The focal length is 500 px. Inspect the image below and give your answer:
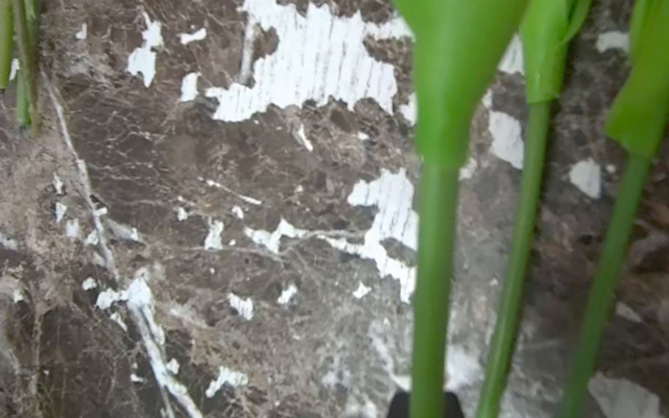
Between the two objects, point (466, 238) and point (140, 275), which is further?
point (140, 275)

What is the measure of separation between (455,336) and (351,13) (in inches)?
3.48

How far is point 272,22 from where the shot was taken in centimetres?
15.3

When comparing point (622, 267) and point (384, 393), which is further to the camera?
point (384, 393)

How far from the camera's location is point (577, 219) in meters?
0.112

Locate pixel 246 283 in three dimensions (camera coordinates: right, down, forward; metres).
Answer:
(-0.027, 0.021, 0.174)

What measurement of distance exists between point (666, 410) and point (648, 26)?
8.1 cm

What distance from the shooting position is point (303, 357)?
0.165 meters

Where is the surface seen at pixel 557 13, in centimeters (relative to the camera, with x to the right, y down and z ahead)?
(4.8, -3.9, 9.7)

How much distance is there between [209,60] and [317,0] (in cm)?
4.6

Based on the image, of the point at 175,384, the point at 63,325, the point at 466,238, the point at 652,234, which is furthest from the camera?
the point at 63,325

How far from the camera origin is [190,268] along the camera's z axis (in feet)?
0.617

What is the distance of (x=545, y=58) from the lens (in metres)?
0.102

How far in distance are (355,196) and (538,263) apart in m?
0.054

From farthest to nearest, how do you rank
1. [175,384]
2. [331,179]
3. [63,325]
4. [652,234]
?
[63,325], [175,384], [331,179], [652,234]

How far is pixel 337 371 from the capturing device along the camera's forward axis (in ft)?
0.521

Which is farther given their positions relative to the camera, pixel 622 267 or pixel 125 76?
pixel 125 76

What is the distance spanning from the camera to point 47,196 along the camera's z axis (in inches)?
9.03

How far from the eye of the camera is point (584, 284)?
114 millimetres

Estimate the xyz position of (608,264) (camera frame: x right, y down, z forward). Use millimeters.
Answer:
(64, 12, 109)

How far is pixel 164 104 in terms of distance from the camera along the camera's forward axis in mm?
184

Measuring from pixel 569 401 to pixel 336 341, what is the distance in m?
0.068
